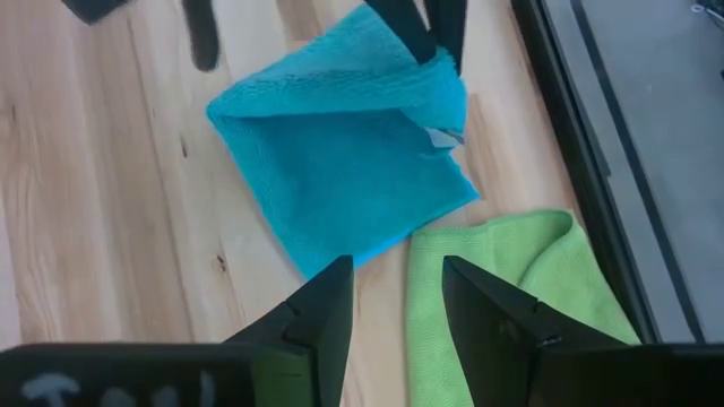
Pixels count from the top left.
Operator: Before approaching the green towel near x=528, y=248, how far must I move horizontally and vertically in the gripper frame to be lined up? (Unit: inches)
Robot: 5 inches to the right, 3 inches down.
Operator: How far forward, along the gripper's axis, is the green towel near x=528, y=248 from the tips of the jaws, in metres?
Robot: Around 0.17 metres.
